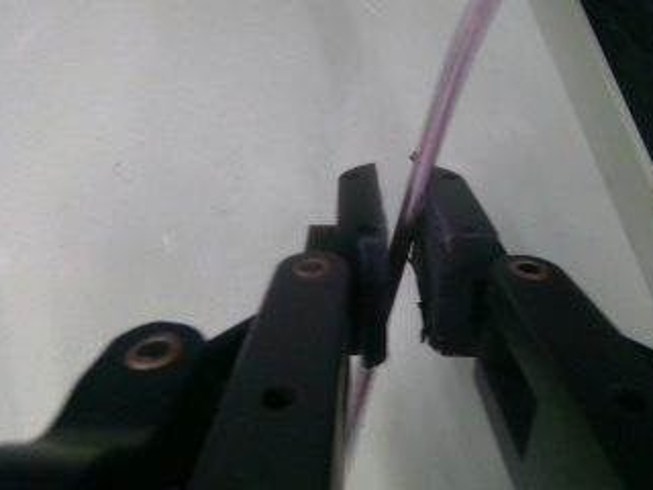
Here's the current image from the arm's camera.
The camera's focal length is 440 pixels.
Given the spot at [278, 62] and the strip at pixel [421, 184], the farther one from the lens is the spot at [278, 62].
